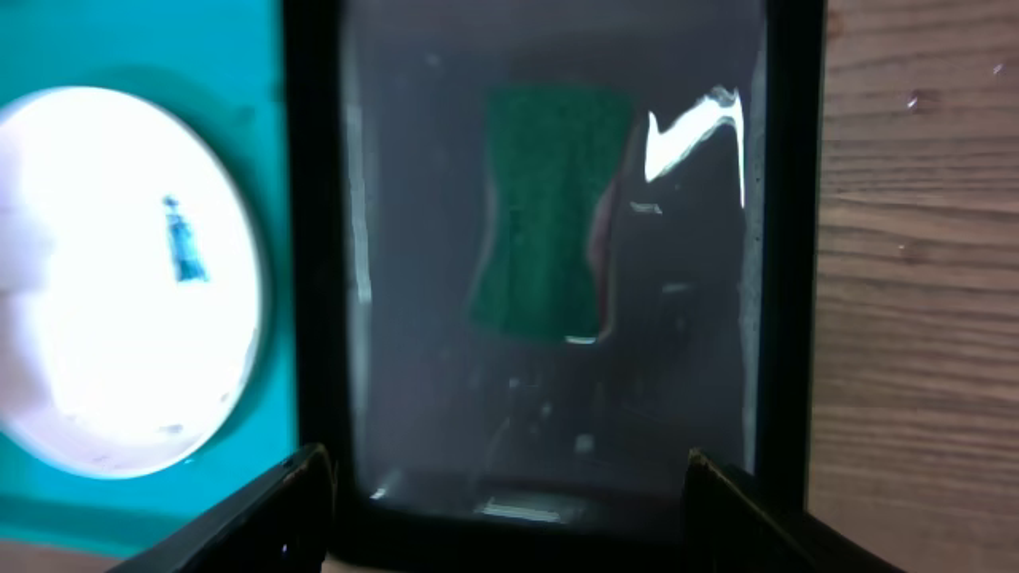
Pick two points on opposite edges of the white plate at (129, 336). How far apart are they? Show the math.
Real size ~ 19.3 cm
Edge pixels: (131, 96), (131, 476)
Apparent size = 476 - 96 = 380 px
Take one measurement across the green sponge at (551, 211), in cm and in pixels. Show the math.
Real size ~ 10.0 cm
Edge pixels: (540, 340), (562, 86)
Apparent size = sqrt((562 - 540)**2 + (340 - 86)**2) = 255 px
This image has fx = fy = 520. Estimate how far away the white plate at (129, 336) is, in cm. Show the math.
Distance from the camera = focal length * real size / apparent size = 520 * 19.3 / 380 = 26.4 cm
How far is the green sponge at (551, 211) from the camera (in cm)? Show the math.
Distance from the camera = focal length * real size / apparent size = 520 * 10.0 / 255 = 20.4 cm
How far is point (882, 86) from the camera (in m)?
0.186
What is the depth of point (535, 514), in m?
0.228
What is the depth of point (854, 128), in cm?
19.0
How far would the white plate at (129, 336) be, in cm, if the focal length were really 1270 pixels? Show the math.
Distance from the camera = focal length * real size / apparent size = 1270 * 19.3 / 380 = 64.5 cm
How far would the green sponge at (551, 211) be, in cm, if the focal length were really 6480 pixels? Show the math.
Distance from the camera = focal length * real size / apparent size = 6480 * 10.0 / 255 = 254.1 cm
